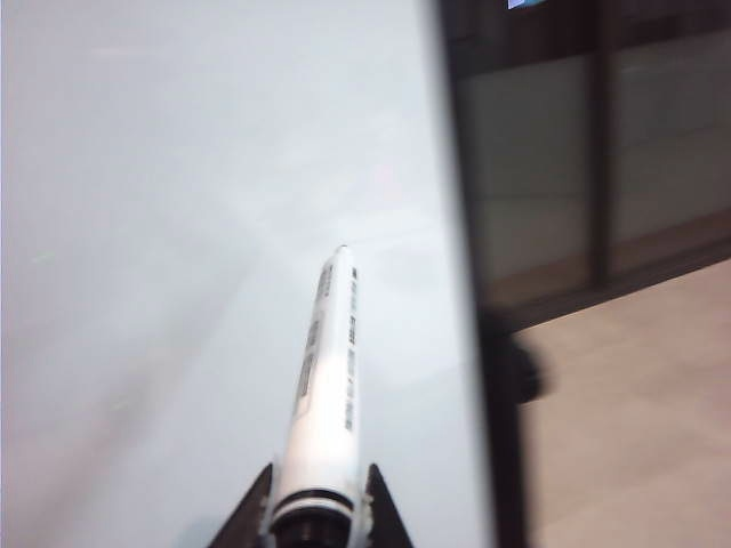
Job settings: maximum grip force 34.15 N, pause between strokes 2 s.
I need to know which is nearer the camera, pixel 555,48 or the marker pen at pixel 326,389.
the marker pen at pixel 326,389
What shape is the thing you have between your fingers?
Long and cylindrical, with a tapered tip.
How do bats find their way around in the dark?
Most bats make high-pitched calls and listen for the echoes that bounce back.
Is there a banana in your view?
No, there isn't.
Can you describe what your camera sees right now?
I see a white marker with dark printing on it, pointing away from me between what look like my dark gripper fingers. Behind it is a smooth, pale surface with a dark edge. Beyond that edge, on the right, are a beige floor and some dark-framed panels, all a bit blurry.
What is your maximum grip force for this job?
34.15 N.
